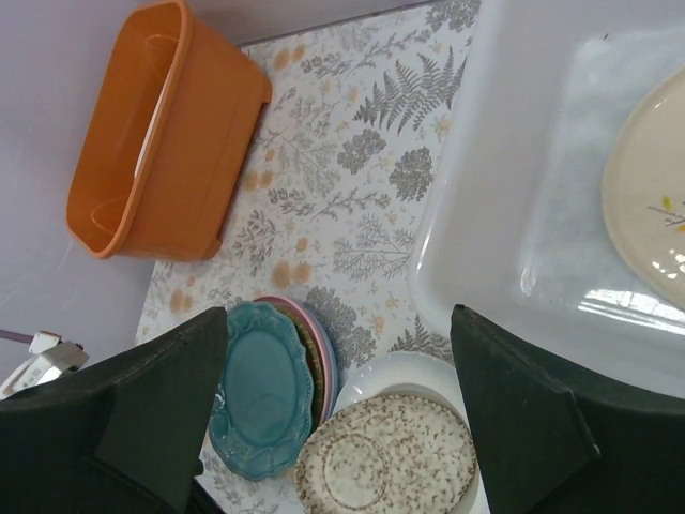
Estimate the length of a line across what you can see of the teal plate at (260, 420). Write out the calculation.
Real size ≈ 19.1 cm
Edges: (250, 480), (279, 313)
Size in pixels = √((279 − 250)² + (480 − 313)²) = 169 px
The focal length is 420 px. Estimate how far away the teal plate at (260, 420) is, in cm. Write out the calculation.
Distance = focal length × real size / size in pixels = 420 × 19.1 / 169 = 47.5 cm
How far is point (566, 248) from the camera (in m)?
0.352
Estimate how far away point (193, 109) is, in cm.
57.0
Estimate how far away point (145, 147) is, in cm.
54.4
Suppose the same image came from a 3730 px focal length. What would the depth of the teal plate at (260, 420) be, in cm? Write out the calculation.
Distance = focal length × real size / size in pixels = 3730 × 19.1 / 169 = 421.6 cm
